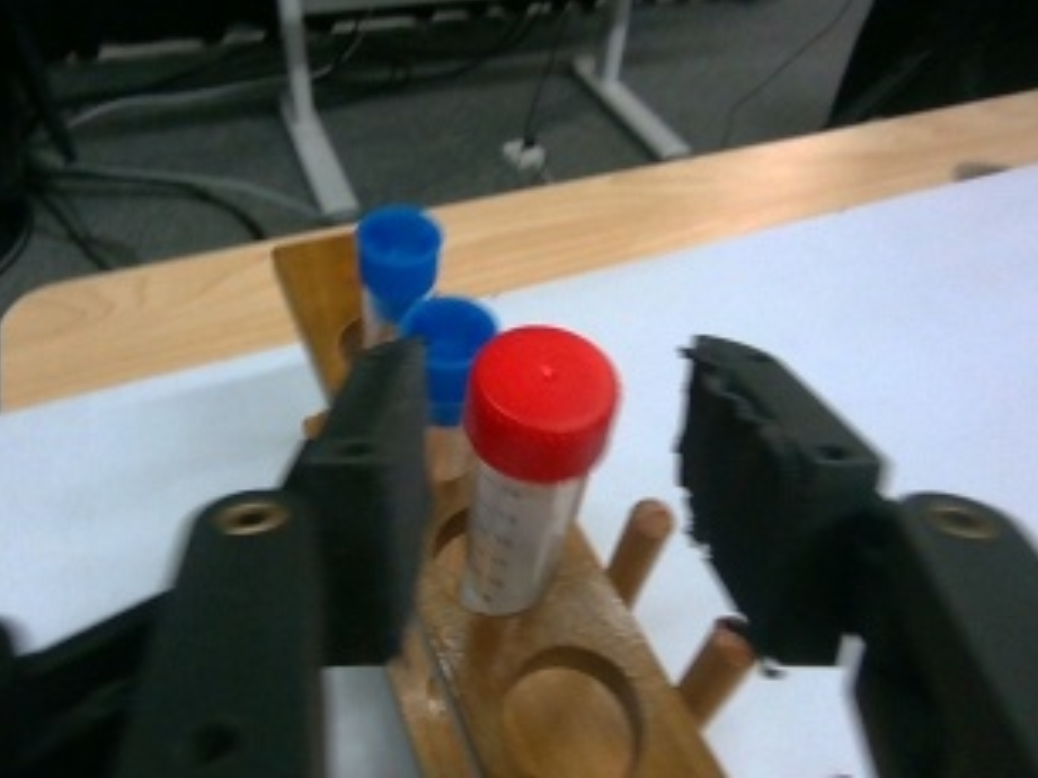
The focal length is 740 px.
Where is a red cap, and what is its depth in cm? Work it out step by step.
Position in the image: (542, 390)
Endpoints: (466, 392), (610, 416)
Apparent size = √((610 − 466)² + (416 − 392)²) = 146 px
Real size ≈ 1.7 cm
Distance = focal length × real size ÷ apparent size = 740 × 1.7 ÷ 146 = 8.6 cm
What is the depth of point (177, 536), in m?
0.225
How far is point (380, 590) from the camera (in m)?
0.079
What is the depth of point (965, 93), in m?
1.381
